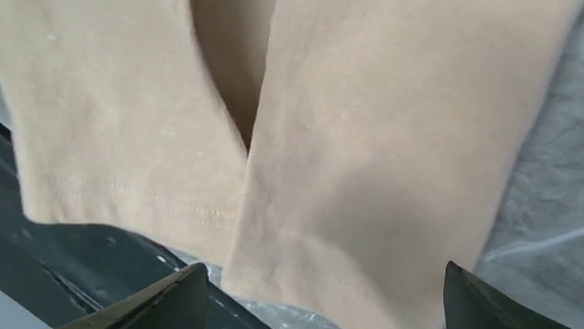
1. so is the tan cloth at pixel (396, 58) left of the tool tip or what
No.
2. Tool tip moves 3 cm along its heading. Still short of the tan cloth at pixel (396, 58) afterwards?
Yes.
